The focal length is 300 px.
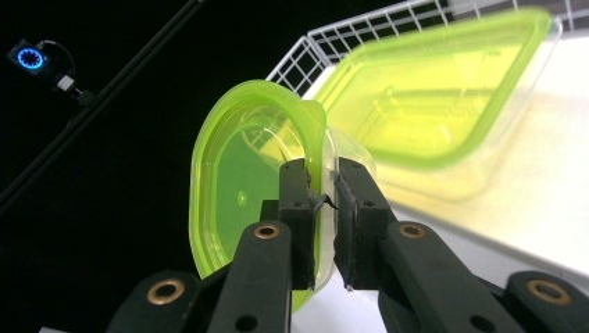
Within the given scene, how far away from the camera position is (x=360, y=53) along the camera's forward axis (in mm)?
254

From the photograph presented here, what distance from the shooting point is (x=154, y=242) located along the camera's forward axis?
3.896 ft

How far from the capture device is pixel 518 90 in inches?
5.36

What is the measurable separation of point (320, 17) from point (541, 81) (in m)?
1.24

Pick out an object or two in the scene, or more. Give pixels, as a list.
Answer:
- lime-green lid [236,188]
- rectangular green-lidded container [429,89]
- white wire basket [306,47]

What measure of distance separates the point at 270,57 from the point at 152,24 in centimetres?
44.2

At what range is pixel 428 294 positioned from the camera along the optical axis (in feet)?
0.17

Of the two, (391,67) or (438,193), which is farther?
(391,67)

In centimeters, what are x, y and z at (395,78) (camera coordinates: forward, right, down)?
(22.4, 7.5, -6.5)

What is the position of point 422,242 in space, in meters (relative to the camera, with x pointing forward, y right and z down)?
(0.068, 0.029, 0.017)

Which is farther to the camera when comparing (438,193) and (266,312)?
(438,193)

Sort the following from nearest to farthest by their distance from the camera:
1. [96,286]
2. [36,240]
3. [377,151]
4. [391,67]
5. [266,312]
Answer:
[266,312] → [377,151] → [391,67] → [36,240] → [96,286]

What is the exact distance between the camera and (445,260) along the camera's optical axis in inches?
2.42

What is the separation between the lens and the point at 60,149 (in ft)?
3.14

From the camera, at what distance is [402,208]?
194 millimetres

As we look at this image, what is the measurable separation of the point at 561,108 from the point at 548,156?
1.29 inches

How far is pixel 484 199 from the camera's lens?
0.16m

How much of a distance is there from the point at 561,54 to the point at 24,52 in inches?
47.95
